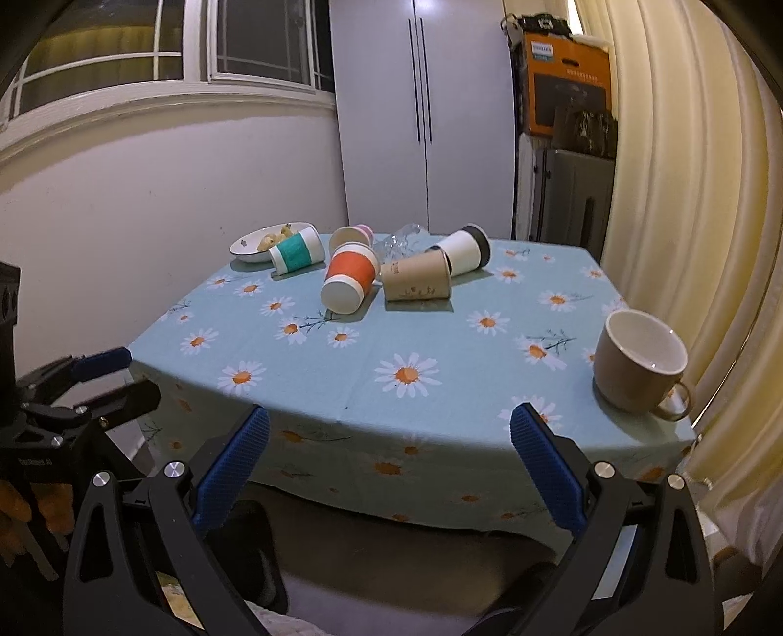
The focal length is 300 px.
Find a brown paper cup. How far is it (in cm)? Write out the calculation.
Pixel: (422, 277)
Edges: (382, 284), (449, 272)
Size in the image = √((449 − 382)² + (284 − 272)²) = 68 px
Actual size ≈ 8.7 cm
Depth = focal length × actual size ÷ size in the image = 300 × 8.7 ÷ 68 = 38.4 cm
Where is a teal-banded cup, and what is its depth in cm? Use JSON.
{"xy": [300, 250], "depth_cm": 50.9}
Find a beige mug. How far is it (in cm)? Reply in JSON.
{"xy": [626, 380], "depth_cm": 19.9}
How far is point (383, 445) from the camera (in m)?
0.26
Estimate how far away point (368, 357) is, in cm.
32.7
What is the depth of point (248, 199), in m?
0.98
